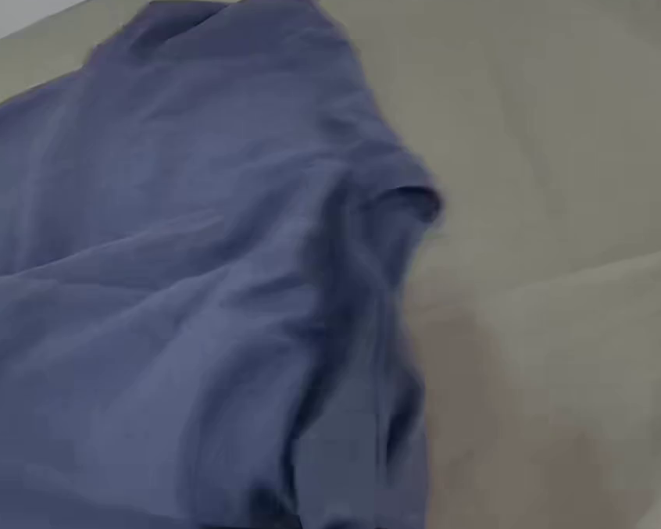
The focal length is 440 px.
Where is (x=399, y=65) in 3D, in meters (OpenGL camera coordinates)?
(0.041, 0.123, -0.256)

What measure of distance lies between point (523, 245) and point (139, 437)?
0.491 feet

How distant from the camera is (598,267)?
147 mm

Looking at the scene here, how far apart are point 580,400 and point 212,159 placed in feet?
0.598

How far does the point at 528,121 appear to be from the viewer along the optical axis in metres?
0.207

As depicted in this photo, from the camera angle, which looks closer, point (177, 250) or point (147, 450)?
point (147, 450)

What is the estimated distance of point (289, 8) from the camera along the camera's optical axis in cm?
27.7

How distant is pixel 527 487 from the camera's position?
0.104 m

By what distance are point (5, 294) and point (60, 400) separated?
0.059 meters

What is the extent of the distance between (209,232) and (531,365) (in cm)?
12.7

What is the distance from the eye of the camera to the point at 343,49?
10.02 inches

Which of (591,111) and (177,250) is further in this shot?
(591,111)

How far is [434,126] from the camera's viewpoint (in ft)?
0.685

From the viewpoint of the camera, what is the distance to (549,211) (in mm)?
166

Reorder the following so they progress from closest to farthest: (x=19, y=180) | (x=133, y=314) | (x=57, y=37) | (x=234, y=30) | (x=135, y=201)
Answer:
(x=133, y=314) → (x=135, y=201) → (x=19, y=180) → (x=234, y=30) → (x=57, y=37)

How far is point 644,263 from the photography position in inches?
5.71

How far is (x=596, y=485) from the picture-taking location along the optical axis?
10.0 centimetres

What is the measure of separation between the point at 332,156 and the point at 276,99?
0.064 m

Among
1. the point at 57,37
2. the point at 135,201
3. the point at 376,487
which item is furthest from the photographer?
the point at 57,37

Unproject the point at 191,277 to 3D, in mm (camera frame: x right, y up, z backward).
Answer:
(-52, -4, -161)

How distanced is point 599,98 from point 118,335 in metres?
0.273

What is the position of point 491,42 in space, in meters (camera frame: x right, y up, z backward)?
(0.107, 0.157, -0.274)
